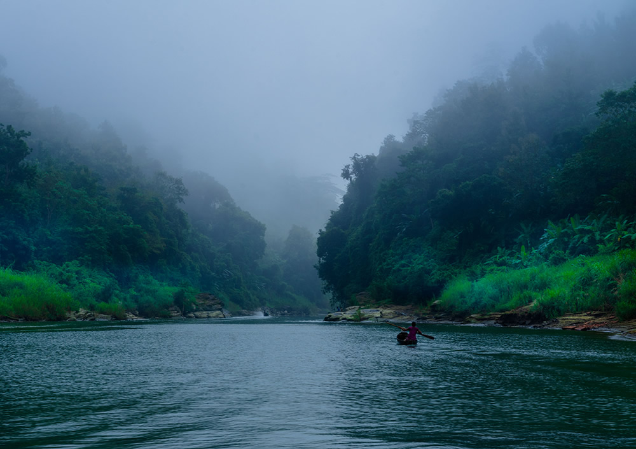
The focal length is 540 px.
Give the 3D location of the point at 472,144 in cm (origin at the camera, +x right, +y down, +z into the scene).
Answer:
(2054, -1059, 7181)

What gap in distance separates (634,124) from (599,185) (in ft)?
18.8

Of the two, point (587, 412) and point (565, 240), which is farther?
point (565, 240)

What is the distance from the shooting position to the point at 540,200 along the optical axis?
5494cm

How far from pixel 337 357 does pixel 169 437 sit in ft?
44.0

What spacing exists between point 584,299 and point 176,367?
28568 mm

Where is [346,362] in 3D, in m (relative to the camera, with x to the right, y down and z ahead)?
(1.10, 5.35, 21.00)

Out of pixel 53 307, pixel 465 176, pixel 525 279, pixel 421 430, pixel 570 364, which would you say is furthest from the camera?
pixel 465 176

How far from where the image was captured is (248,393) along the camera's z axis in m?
14.3

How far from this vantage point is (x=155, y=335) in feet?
120

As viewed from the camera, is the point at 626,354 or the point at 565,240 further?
the point at 565,240

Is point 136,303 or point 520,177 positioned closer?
point 520,177

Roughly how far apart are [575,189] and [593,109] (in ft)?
87.8

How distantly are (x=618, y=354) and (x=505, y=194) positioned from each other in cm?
4080

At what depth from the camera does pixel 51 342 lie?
27.8m

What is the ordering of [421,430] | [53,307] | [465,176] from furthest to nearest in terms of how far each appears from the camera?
1. [465,176]
2. [53,307]
3. [421,430]

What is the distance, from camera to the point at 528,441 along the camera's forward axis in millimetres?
9273

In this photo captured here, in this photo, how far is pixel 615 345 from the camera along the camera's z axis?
23219mm

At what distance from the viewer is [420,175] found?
71500 mm

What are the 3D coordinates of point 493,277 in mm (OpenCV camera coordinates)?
(16186, 4917, 49625)

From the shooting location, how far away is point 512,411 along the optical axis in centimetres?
1166

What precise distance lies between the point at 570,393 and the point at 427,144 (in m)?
67.6

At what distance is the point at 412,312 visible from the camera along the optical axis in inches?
2350
